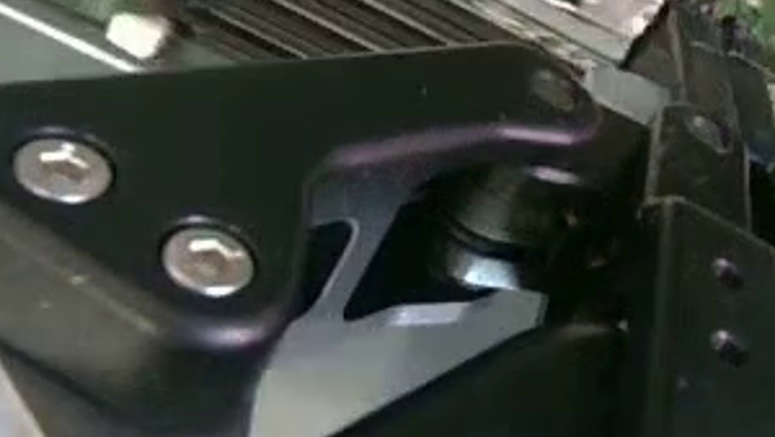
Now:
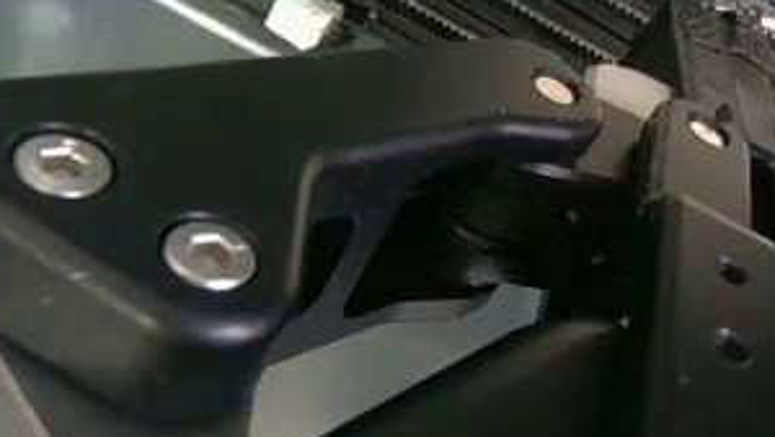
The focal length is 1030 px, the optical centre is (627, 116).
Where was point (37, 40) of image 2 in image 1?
out of view
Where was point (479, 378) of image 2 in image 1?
on the gripper
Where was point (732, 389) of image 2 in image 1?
on the gripper
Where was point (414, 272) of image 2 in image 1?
on the gripper
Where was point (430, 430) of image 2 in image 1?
on the gripper
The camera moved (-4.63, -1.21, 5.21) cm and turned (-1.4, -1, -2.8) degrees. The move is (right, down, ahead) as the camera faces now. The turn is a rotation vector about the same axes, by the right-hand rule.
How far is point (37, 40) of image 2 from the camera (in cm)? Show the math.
In image 1: out of view, so can't triangulate
Estimated depth ≈ 15.2 cm
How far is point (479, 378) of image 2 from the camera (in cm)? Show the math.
In image 1: it moves with the camera, so can't triangulate
Estimated depth ≈ 7.6 cm
